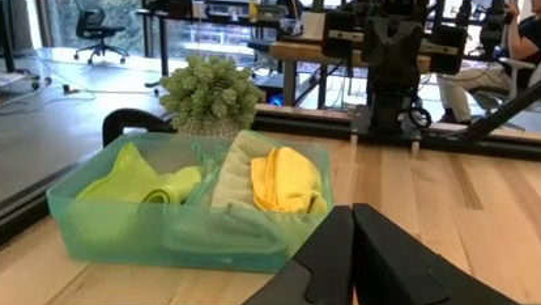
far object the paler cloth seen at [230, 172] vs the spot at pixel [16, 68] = spot at pixel [16, 68]
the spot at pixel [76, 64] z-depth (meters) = 4.84
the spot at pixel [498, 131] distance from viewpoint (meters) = 0.75
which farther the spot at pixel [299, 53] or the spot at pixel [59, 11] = spot at pixel [59, 11]
